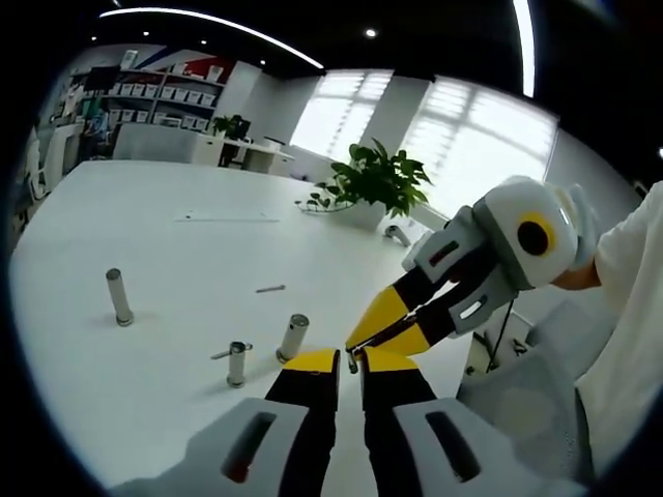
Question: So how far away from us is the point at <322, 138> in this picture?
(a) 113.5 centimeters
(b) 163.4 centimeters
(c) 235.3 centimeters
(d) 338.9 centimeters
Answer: d

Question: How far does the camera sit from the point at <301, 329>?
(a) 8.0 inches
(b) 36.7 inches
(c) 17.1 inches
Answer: a

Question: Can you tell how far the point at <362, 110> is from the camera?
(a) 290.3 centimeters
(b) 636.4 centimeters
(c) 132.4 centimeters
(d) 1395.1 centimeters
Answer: a

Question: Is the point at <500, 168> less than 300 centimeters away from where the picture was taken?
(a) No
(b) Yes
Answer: b

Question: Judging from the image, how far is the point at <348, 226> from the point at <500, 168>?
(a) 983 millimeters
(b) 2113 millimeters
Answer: b

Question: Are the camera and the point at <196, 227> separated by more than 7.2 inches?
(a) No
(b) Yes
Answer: b

